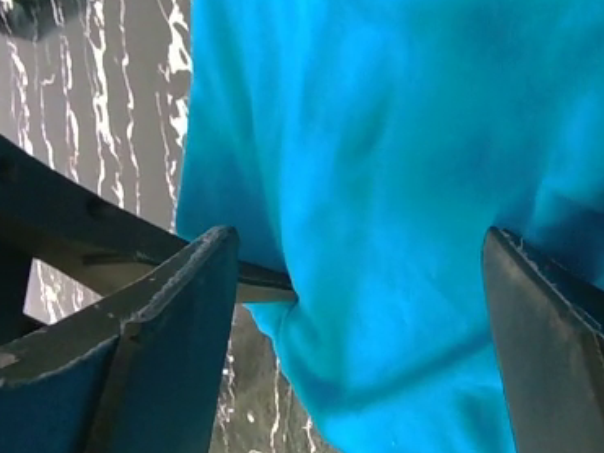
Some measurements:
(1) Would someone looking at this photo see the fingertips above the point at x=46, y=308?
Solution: yes
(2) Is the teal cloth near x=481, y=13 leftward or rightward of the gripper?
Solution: right
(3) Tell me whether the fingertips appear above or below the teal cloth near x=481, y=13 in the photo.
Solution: below
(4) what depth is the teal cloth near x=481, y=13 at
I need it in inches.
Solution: 5.6
